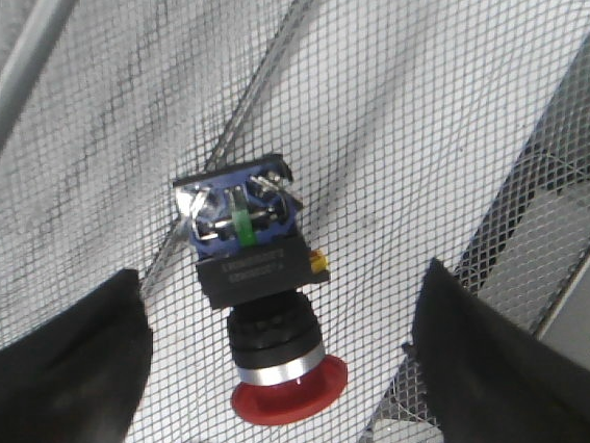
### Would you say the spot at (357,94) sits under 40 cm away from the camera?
Yes

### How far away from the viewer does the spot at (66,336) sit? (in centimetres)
The spot at (66,336) sits 8.3 cm from the camera.

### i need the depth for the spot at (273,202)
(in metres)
From the viewpoint of this photo, the spot at (273,202) is 0.144 m away.

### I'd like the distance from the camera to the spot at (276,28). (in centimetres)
The spot at (276,28) sits 24.9 cm from the camera.

